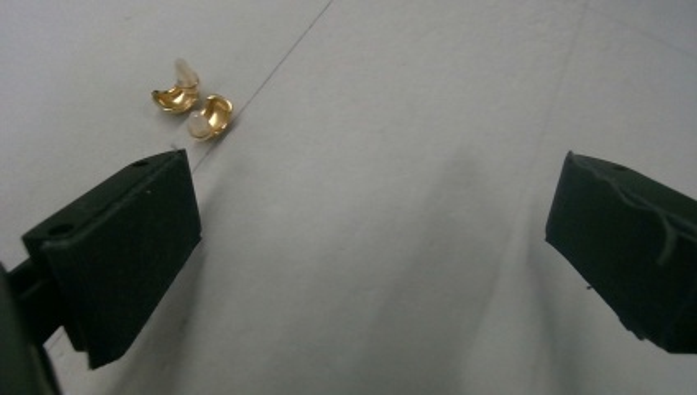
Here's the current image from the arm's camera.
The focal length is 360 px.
Estimate the camera's range to the spot at (291, 137). (in inches) The picture puts the spot at (291, 137) at a depth of 4.5 inches.
How much is the distance from the spot at (610, 28) to the gold earrings @ (193, 102) in inches? The distance of the spot at (610, 28) from the gold earrings @ (193, 102) is about 6.8 inches.
i need the depth for the gold earrings @ (193, 102)
(in inches) Seen from the camera, the gold earrings @ (193, 102) lie at a depth of 4.4 inches.
How much depth separates the spot at (388, 306) from the spot at (438, 91) in inches? Depth-wise, the spot at (438, 91) exceeds the spot at (388, 306) by 1.2 inches.
Checking: how far is the spot at (148, 63) from my camera right now in inches? In camera coordinates, the spot at (148, 63) has a depth of 4.7 inches.
The spot at (610, 28) is how far from the camera in inches? Looking through the camera, the spot at (610, 28) is about 6.0 inches away.
Estimate the real-world distance between the spot at (388, 306) and the spot at (300, 306). (in inches) distance from the spot at (388, 306) to the spot at (300, 306) is roughly 1.0 inches
